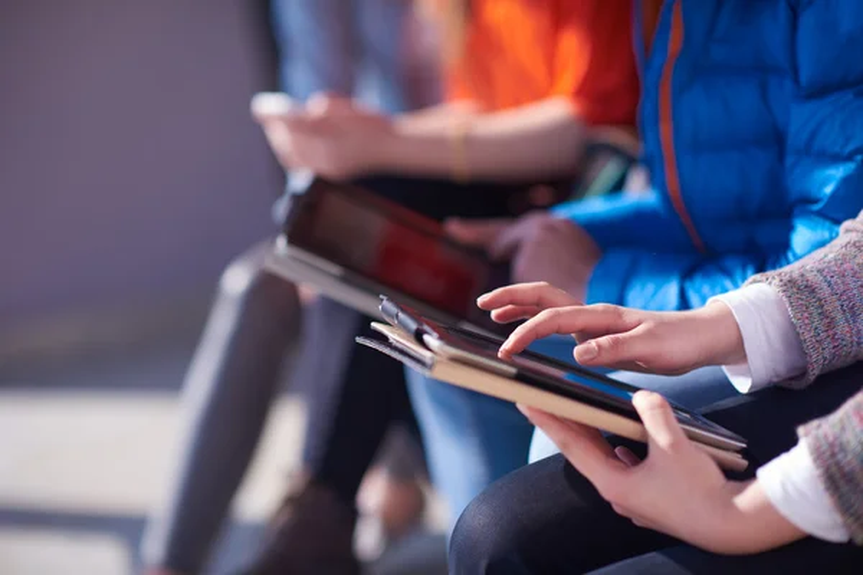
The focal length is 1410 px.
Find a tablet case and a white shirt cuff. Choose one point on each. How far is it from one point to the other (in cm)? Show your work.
Tablet case: at (518, 391), depth ≈ 76.7 cm
White shirt cuff: at (763, 338), depth ≈ 86.7 cm
Offset across the image ≈ 15.9 cm
Depth offset = 86.7 − 76.7 = 10.0 cm
Distance = √(offset across the image² + depth offset²) = √(15.9² + 10.0²) = 18.8 cm
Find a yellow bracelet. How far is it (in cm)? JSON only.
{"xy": [460, 151], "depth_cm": 138.2}
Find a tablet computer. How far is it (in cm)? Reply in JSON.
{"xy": [531, 378], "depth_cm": 76.9}
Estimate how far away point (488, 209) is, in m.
1.408
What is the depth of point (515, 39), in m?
1.486
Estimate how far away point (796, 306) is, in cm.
85.3
